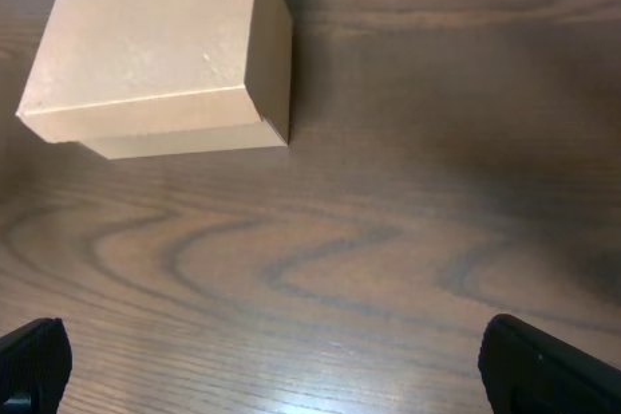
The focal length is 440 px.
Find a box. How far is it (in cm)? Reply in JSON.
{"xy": [161, 73], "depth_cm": 31.0}
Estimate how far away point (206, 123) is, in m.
0.32
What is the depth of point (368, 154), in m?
0.36
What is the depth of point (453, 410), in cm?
29.2
